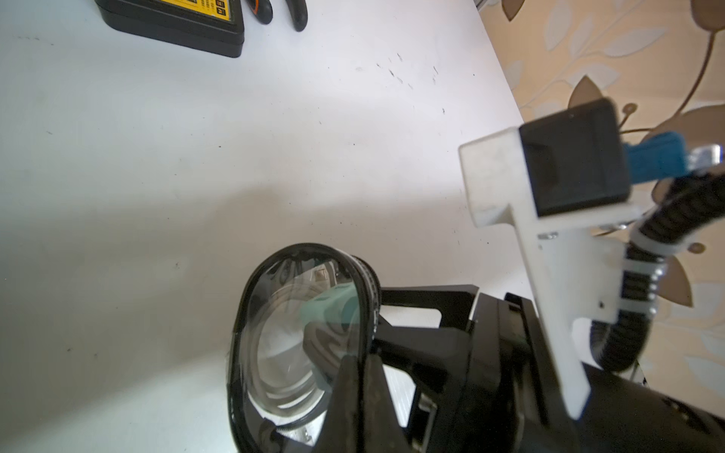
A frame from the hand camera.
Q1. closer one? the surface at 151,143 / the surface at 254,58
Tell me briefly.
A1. Looks like the surface at 151,143.

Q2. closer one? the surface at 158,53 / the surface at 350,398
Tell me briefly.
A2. Looks like the surface at 350,398.

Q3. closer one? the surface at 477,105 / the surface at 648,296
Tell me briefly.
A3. Looks like the surface at 648,296.

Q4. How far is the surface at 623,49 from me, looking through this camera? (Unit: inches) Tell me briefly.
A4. Estimated at 16.5 inches.

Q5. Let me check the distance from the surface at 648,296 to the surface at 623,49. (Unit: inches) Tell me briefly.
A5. Roughly 22.0 inches in a straight line.

